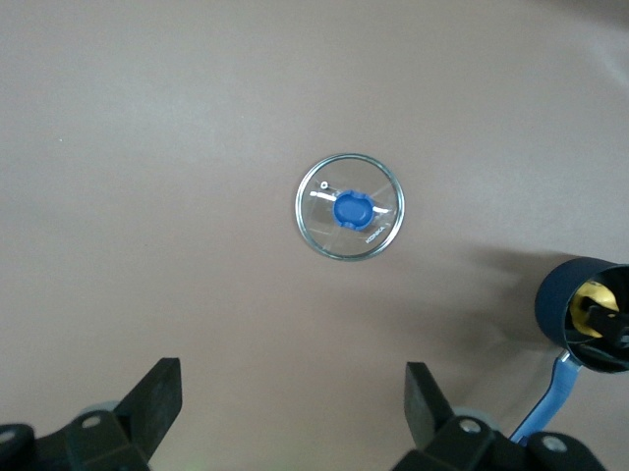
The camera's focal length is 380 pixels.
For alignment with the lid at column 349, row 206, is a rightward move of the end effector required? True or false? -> True.
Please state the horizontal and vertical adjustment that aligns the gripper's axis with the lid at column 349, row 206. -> 5.6 cm to the right / 7.6 cm up.
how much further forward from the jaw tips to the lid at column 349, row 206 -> About 40.4 cm.
